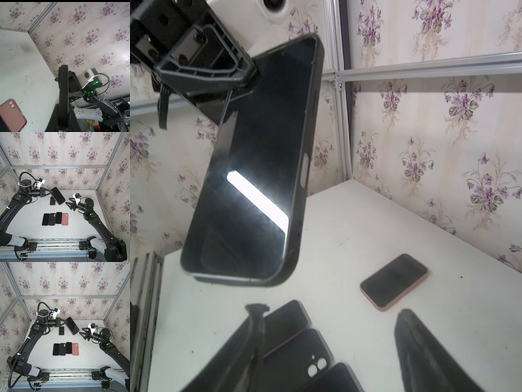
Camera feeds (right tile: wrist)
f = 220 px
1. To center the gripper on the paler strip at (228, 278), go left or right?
left
